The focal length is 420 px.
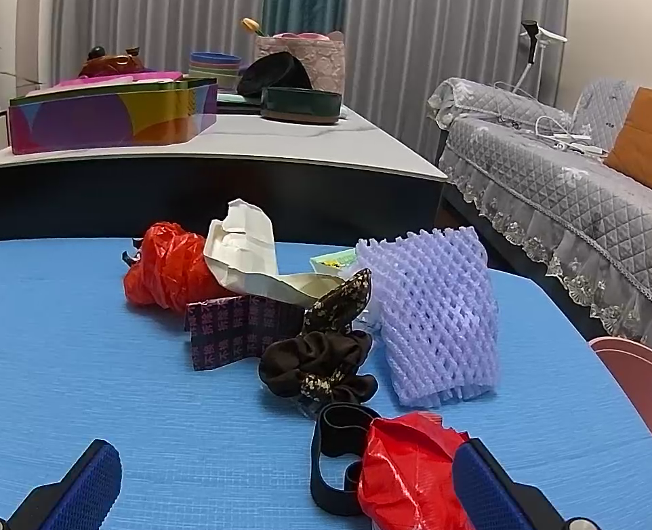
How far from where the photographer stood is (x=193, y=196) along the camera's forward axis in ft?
1.409

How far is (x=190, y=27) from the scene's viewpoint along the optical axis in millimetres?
1888

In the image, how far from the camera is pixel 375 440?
18.3cm

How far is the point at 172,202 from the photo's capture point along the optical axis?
16.91 inches

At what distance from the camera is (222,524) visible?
6.74 inches

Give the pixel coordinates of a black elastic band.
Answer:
[336, 459]

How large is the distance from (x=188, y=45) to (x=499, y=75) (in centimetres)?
173.2

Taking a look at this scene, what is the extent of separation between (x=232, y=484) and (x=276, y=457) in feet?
0.102

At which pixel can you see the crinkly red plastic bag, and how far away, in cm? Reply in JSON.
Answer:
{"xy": [414, 483], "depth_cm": 16.6}

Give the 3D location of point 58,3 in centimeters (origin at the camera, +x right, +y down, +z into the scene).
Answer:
(-140.4, -153.9, 163.2)

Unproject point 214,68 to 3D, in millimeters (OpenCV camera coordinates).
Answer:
(-241, -458, 857)

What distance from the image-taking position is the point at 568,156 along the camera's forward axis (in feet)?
3.983

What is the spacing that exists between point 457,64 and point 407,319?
228.9 centimetres

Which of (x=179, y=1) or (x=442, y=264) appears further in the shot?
(x=179, y=1)

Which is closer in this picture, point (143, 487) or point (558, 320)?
point (143, 487)

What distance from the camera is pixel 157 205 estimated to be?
0.429 meters

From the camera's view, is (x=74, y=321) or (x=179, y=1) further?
(x=179, y=1)

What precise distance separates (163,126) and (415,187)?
0.945 feet

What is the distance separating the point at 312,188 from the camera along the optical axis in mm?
438
